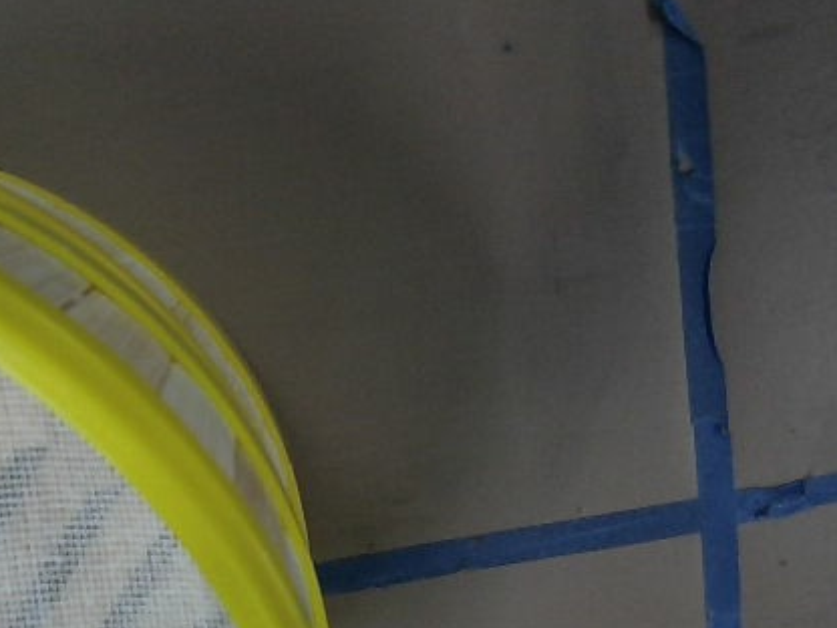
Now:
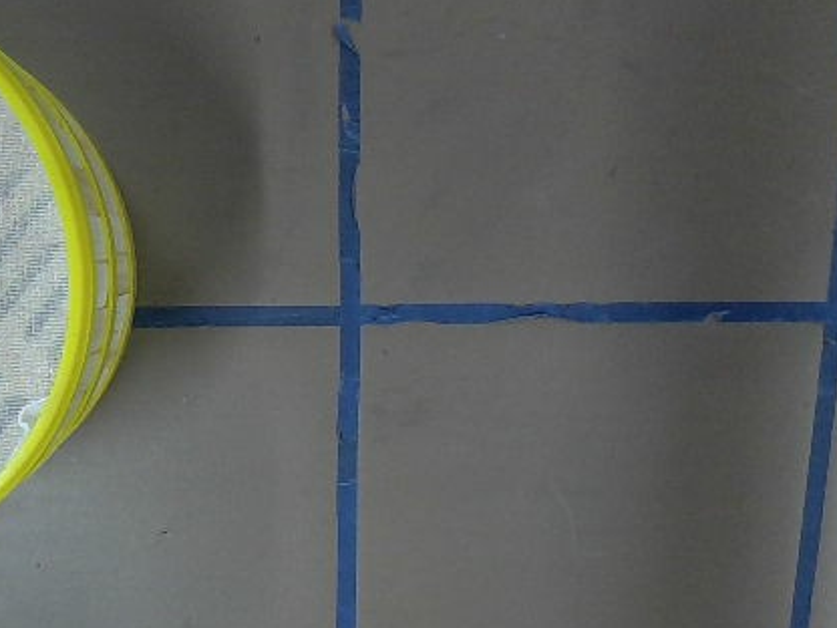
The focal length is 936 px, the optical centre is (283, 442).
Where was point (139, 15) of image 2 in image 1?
[278, 37]
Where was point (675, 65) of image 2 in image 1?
out of view
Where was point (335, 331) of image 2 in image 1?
[691, 542]
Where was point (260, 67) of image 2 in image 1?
[517, 99]
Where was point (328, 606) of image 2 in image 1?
out of view
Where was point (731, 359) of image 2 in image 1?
out of view
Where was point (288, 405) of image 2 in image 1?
out of view
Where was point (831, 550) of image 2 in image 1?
out of view
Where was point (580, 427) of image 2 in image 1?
out of view
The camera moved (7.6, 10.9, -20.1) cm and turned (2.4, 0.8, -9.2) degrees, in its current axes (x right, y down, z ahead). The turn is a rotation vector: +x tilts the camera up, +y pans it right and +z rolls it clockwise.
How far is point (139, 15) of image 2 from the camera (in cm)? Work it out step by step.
In image 1: (278, 37)
Lens distortion: small
Corrected for the turn = (278, 37) rotated by (-2.4, -0.8, 9.2) degrees = (326, 86)
Disparity in x = 326 − 139 = 187 px
Pixels from centre = 326 − 283 = 43 px
Depth = (focal length × move right − pixels from centre × move ahead) / disparity = (936 × 7.6 − 43 × (-20.1)) / 187 = (7113.6 − (-864.3)) / 187 = 7977.9 / 187 = 42.7 cm
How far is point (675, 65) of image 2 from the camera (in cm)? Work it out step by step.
In image 1: out of view, so can't triangulate
Estimated depth ≈ 43.2 cm
